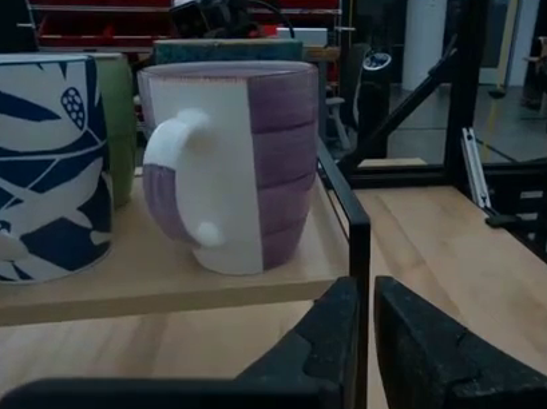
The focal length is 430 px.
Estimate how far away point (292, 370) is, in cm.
6.2
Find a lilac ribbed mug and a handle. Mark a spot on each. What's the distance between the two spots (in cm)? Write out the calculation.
Lilac ribbed mug: pixel (229, 174), depth ~ 19.3 cm
Handle: pixel (182, 138), depth ~ 16.8 cm
Gap across the image ~ 1.7 cm
Depth gap = 19.3 - 16.8 = 2.5 cm
Distance = sqrt(gap across the image**2 + depth gap**2) = sqrt(1.7**2 + 2.5**2) = 3.0 cm
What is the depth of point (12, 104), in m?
0.18
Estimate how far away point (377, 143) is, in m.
0.83
